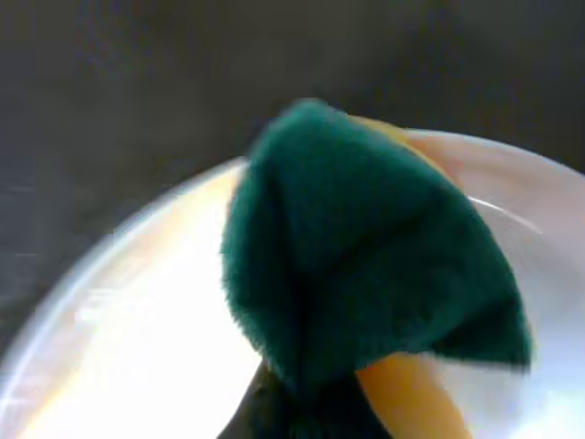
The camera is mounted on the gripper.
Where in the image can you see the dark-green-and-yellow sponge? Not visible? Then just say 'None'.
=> (369,244)
